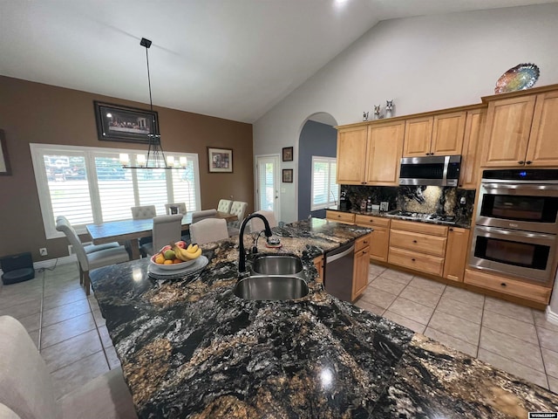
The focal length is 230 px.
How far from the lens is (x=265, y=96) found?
203 inches

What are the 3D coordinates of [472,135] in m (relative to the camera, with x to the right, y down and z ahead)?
(2.50, -0.95, 2.91)

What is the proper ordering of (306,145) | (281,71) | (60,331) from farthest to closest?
(306,145) → (281,71) → (60,331)

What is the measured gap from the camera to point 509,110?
8.13ft

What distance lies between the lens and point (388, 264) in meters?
3.66

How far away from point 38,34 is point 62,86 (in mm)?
1027

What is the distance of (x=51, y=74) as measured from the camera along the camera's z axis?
3346mm

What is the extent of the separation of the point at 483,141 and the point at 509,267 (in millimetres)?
1490

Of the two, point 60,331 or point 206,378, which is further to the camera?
point 60,331

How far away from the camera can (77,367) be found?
6.15 ft

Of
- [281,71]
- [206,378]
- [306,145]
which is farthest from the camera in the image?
[306,145]

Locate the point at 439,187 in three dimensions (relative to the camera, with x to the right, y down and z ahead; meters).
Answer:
(2.49, -0.34, 3.51)

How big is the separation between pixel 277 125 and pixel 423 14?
330cm

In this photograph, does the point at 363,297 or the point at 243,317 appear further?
the point at 363,297

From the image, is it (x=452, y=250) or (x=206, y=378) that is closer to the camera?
(x=206, y=378)

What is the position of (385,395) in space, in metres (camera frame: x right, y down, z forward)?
(0.32, 0.55, 0.67)

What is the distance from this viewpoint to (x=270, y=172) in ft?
20.1

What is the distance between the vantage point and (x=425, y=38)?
335 cm

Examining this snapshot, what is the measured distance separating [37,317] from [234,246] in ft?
7.95

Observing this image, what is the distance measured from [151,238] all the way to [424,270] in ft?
14.3

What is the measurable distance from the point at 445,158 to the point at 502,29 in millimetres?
1638

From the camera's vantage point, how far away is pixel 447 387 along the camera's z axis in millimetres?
698

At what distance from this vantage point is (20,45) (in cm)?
285
